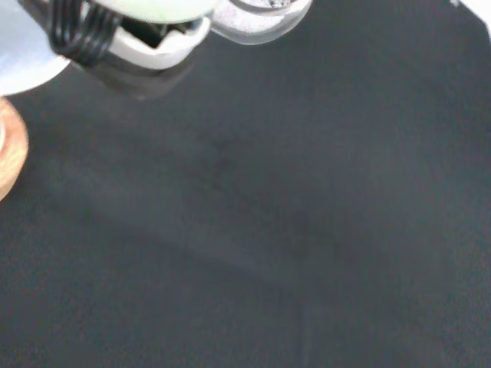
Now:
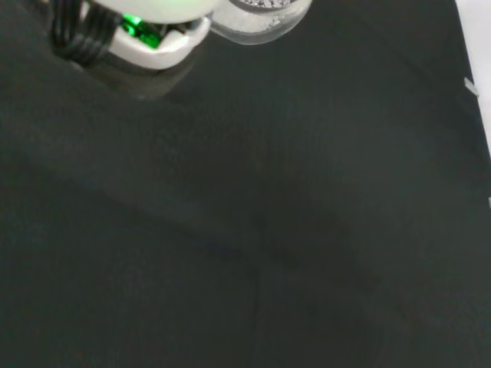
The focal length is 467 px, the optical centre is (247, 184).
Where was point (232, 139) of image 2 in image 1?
[271, 180]
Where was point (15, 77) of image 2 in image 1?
[79, 139]
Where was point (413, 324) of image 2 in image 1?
[457, 355]
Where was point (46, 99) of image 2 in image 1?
[106, 156]
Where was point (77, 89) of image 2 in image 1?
[131, 145]
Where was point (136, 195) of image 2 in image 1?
[186, 239]
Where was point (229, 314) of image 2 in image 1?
[275, 349]
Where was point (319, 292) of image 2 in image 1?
[361, 325]
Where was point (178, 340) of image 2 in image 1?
out of view
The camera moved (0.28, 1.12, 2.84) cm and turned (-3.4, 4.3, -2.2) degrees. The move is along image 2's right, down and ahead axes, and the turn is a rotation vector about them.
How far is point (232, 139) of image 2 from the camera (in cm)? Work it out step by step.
In image 1: (271, 180)
Lens distortion: small
Corrected for the turn = (271, 180) rotated by (3.4, -4.3, 2.2) degrees = (237, 153)
Shift in y = 153 - 139 = 14 px
Pixels from centre = 153 - 184 = -31 px
Depth = (focal length * move down - pixels from centre * move ahead) / shift = (467 * 1.12 - (-31) * 2.84) / 14 = (523.04 - (-88.04)) / 14 = 611.08 / 14 = 43.6 cm
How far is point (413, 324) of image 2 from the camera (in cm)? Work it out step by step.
In image 1: (457, 355)
Lens distortion: small
Corrected for the turn = (457, 355) rotated by (3.4, -4.3, 2.2) degrees = (407, 327)
Shift in x = 407 - 413 = -6 px, too small to triangulate
Depth ≈ 50.1 cm
